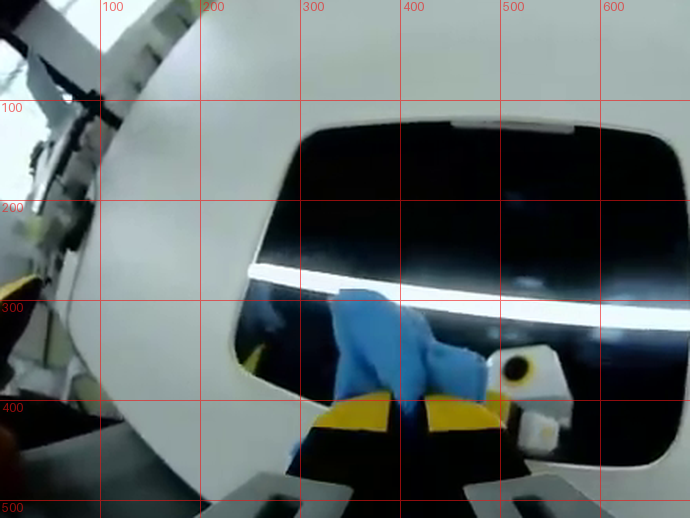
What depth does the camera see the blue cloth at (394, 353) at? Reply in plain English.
11cm from the camera.
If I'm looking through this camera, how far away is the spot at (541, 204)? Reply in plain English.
It's about 13cm away.
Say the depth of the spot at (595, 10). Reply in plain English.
14cm or so.
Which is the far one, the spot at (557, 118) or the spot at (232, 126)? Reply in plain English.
The spot at (232, 126).
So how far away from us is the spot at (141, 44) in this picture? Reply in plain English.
It's roughly 328cm from the lens.
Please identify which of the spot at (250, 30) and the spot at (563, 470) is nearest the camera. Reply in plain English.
The spot at (563, 470) sits closer.
